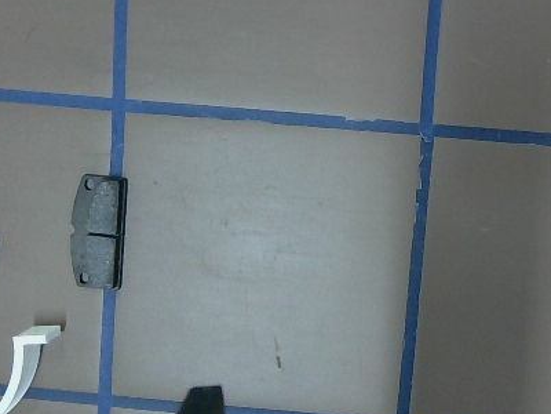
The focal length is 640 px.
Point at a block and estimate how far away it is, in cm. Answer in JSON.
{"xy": [101, 232], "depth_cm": 49.8}
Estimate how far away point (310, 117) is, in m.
0.495
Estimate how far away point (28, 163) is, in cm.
50.2
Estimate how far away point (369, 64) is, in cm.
49.0
